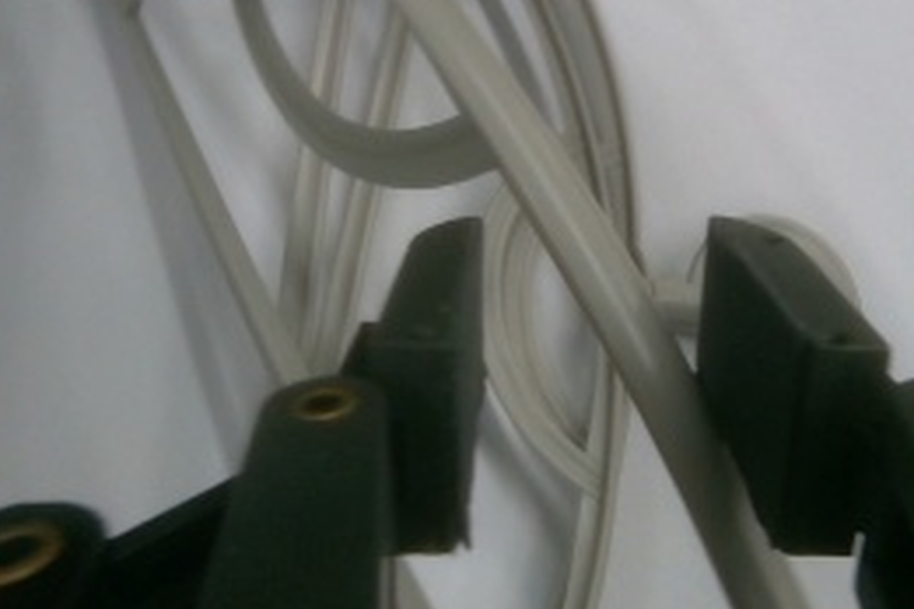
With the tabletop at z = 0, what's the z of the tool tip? Approx. 5.5 in
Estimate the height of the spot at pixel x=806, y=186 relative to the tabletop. Approx. 0.0 in
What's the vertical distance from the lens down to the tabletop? Approx. 9.5 in
